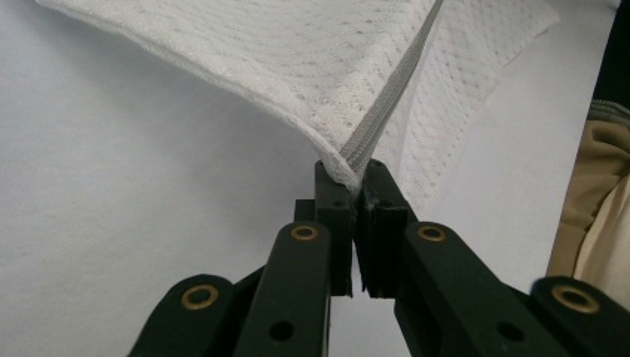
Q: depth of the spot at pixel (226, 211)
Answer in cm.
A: The camera is 11.5 cm from the spot at pixel (226, 211).
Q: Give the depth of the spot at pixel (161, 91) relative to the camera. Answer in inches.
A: I'd say 4.7 in.
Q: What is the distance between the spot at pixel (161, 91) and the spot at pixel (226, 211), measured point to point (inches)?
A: Around 2.0 in.
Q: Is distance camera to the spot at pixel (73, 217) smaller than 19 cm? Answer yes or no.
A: yes
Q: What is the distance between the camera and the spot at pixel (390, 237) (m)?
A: Estimated at 0.078 m.
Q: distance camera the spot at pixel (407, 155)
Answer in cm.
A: 15.5 cm, roughly.
